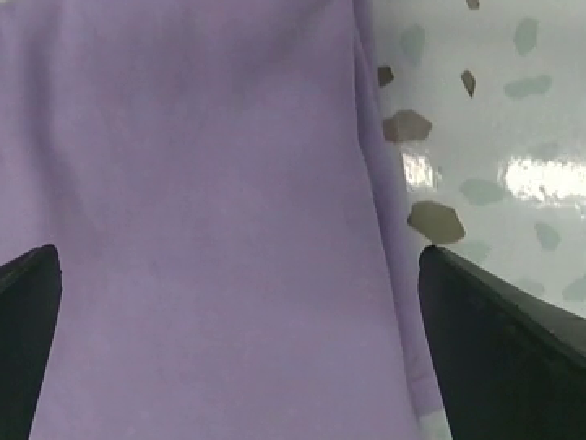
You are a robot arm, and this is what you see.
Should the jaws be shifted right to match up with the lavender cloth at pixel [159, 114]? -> no
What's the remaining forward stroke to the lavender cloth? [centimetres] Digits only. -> 7.6
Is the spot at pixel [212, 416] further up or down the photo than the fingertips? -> down
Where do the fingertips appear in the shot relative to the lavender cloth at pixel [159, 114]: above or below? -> below
